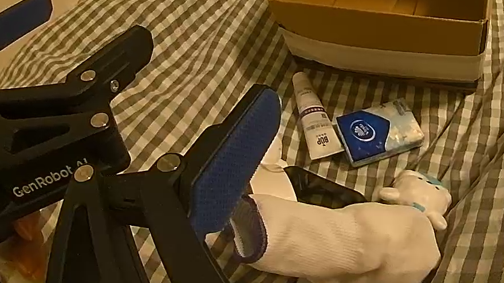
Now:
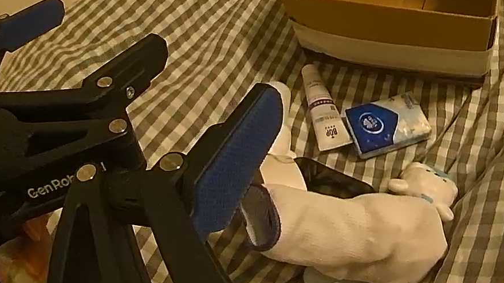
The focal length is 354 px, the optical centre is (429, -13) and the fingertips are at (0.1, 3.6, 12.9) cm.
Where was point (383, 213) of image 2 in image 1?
[372, 223]
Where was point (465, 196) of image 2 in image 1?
[459, 204]
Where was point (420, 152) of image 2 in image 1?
[412, 160]
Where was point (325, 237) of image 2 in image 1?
[312, 248]
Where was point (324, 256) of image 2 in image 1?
[312, 267]
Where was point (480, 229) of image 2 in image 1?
[473, 238]
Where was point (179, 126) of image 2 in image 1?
[169, 135]
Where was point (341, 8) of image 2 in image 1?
[331, 14]
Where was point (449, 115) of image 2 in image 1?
[442, 121]
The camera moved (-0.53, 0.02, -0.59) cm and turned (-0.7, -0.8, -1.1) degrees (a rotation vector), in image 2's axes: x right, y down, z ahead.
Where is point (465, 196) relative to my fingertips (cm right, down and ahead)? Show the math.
Same point in image 1: (459, 204)
Lens distortion: too large to triangulate
Depth by eye ≈ 22.9 cm
Right of the camera ≈ 2.7 cm
Down from the camera ≈ 15.6 cm
From the fingertips = (right, down, depth) - fingertips = (2.7, 15.6, 22.9) - (0.1, 3.6, 12.9) = (2.6, 12.0, 10.0) cm
Is that point where the fingertips would close? no
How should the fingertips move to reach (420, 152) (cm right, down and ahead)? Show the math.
Same point in image 1: (412, 160)
Lens distortion: too large to triangulate
Depth by eye ≈ 30.5 cm
Right of the camera ≈ -0.8 cm
Down from the camera ≈ 15.5 cm
From the fingertips = (right, down, depth) - fingertips = (-0.8, 15.5, 30.5) - (0.1, 3.6, 12.9) = (-0.9, 11.9, 17.6) cm
Is that point where the fingertips would close? no
